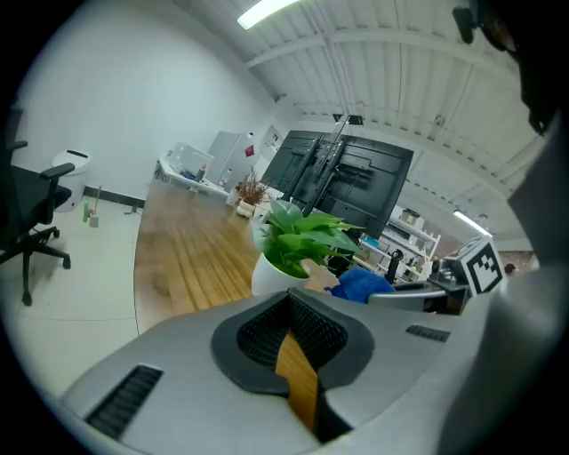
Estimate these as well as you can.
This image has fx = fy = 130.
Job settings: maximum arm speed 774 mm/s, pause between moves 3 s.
What's the range from the camera to the pot seen at (270, 275), in cm? No need to be exact. Answer in a sentence.
The distance from the camera to the pot seen at (270, 275) comes out to 19 cm.
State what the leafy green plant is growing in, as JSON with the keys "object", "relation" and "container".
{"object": "leafy green plant", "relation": "in", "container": "white pot"}
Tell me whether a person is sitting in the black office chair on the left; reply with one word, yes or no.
No
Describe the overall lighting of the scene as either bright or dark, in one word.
Bright
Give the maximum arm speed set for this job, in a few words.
774 mm/s
